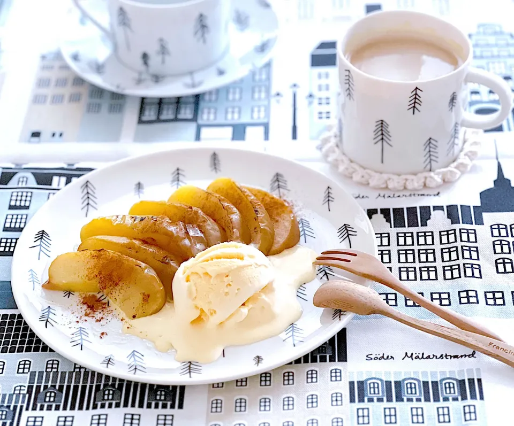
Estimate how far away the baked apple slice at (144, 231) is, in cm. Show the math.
Opposite edges: (84, 225), (208, 247)
Actual span: about 7.2 cm
Span in pixels = sqrt((208 - 84)^2 + (247 - 225)^2) = 126 px
Focal length: about 1200 px
Distance = focal length * actual span / span in pixels = 1200 * 7.2 / 126 = 68.6 cm
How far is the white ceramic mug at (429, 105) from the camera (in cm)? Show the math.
Opposite edges: (338, 92), (512, 93)
Actual span: about 10.7 cm
Span in pixels = sqrt((512 - 338)^2 + (93 - 92)^2) = 174 px
Distance = focal length * actual span / span in pixels = 1200 * 10.7 / 174 = 73.8 cm
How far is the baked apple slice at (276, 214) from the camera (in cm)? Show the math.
Opposite edges: (251, 187), (275, 254)
Actual span: about 4.2 cm
Span in pixels = sqrt((275 - 251)^2 + (254 - 187)^2) = 71 px
Distance = focal length * actual span / span in pixels = 1200 * 4.2 / 71 = 71.0 cm
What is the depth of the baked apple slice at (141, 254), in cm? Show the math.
Opposite edges: (79, 245), (172, 296)
Actual span: about 6.0 cm
Span in pixels = sqrt((172 - 79)^2 + (296 - 245)^2) = 106 px
Distance = focal length * actual span / span in pixels = 1200 * 6.0 / 106 = 67.9 cm
